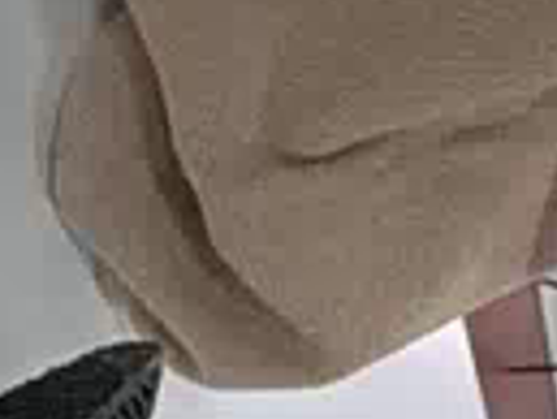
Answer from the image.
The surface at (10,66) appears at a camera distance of 14 inches.
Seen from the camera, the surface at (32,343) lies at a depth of 14 inches.
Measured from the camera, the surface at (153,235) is 14 inches away.
